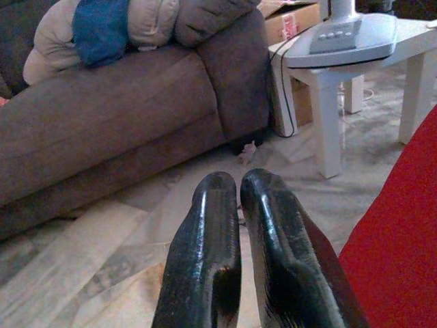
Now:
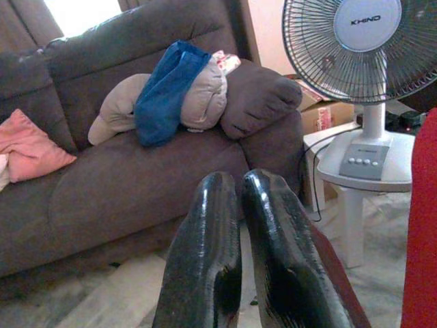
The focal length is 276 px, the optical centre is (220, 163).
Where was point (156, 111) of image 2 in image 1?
[96, 19]
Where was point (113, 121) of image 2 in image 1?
[51, 54]
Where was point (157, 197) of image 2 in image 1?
[107, 119]
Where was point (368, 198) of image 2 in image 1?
[341, 117]
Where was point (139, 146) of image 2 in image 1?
[82, 69]
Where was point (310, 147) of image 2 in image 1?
[276, 52]
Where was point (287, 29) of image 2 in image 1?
out of view
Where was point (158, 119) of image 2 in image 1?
[99, 28]
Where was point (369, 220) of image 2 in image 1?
[343, 135]
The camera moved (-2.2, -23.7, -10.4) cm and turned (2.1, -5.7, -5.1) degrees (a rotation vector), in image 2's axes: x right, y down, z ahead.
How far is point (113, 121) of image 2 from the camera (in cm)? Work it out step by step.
In image 1: (51, 54)
Lens distortion: small
Corrected for the turn = (51, 54) rotated by (-2.1, 5.7, 5.1) degrees = (98, 58)
Shift in y = 58 - 121 = -63 px
Pixels from centre = 58 - 163 = -105 px
Depth = (focal length · move down - pixels from centre · move ahead) / shift = (276 · (-23.7) - (-105) · (-10.4)) / (-63) = (-6541.2 - 1092) / (-63) = -7633.2 / (-63) = 121.2 cm
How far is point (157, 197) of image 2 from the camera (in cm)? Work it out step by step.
In image 1: (107, 119)
Lens distortion: small
Corrected for the turn = (107, 119) rotated by (-2.1, 5.7, 5.1) degrees = (142, 122)
Shift in y = 122 - 197 = -75 px
Pixels from centre = 122 - 163 = -41 px
Depth = (focal length · move down - pixels from centre · move ahead) / shift = (276 · (-23.7) - (-41) · (-10.4)) / (-75) = (-6541.2 - 426.4) / (-75) = -6967.6 / (-75) = 92.9 cm
